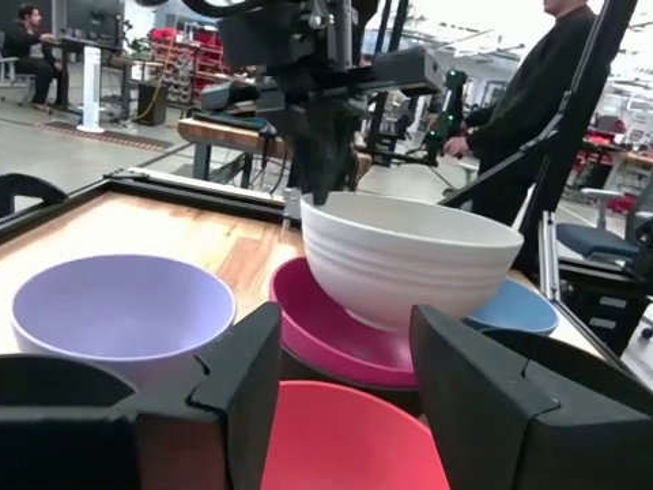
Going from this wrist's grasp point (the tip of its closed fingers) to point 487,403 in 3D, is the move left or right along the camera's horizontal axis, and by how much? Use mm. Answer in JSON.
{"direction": "right", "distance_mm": 18}

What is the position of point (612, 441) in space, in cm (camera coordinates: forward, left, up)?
(4.3, -2.8, -1.9)

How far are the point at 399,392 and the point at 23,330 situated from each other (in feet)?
0.779

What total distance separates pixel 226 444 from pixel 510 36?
4.460 meters

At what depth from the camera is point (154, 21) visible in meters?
4.232

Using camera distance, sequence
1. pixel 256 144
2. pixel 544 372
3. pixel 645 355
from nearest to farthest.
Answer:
pixel 544 372, pixel 256 144, pixel 645 355

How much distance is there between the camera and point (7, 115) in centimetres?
425.4

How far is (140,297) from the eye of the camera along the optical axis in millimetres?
388

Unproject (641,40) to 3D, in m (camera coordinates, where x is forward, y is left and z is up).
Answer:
(3.980, -2.801, 1.822)

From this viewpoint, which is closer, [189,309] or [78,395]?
[78,395]

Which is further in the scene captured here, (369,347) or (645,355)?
(645,355)

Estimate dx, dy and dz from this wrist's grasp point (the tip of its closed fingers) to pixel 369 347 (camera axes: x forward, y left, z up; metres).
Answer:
(0.280, -0.031, -0.071)

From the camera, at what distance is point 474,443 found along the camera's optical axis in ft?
0.238

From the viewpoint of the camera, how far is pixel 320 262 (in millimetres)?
290

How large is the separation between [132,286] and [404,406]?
25.4 centimetres

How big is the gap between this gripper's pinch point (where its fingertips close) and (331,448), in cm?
18.7

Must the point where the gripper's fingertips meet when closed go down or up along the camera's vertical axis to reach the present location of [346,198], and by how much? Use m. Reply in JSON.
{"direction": "up", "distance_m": 0.060}

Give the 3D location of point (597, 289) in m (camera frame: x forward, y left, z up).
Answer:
(0.794, -0.483, -0.079)

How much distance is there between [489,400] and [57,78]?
5.417m

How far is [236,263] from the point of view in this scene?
0.578m

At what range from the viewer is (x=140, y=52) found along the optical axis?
426.6cm

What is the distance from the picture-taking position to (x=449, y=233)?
0.384m

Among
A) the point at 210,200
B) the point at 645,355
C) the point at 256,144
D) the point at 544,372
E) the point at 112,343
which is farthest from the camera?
the point at 645,355

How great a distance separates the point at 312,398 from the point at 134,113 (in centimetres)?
504.8

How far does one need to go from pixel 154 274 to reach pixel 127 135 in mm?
4554

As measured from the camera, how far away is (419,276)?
0.864 ft
